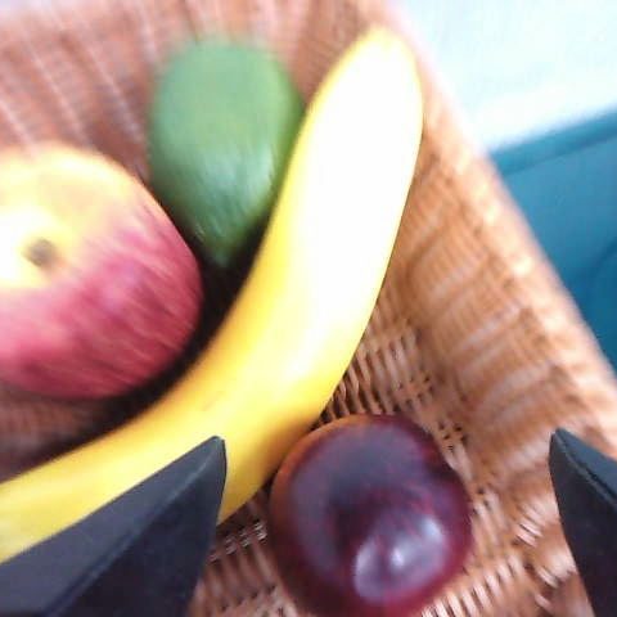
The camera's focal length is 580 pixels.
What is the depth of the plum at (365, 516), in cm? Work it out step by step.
Actual size ≈ 5.7 cm
Endpoints: (268, 516), (469, 516)
Size in the image = 469 - 268 = 201 px
Distance from the camera = focal length * actual size / size in the image = 580 * 5.7 / 201 = 16.4 cm
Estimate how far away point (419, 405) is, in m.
0.228
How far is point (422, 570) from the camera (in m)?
0.150
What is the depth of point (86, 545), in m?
0.081
